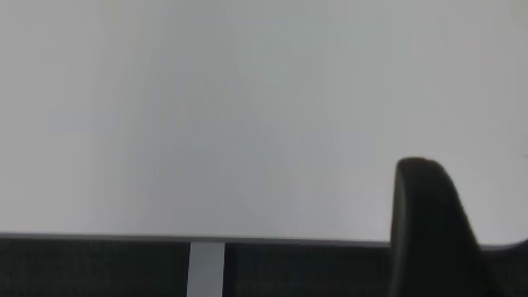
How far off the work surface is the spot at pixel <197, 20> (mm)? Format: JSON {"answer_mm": 0}
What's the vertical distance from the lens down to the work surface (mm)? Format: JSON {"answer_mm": 477}
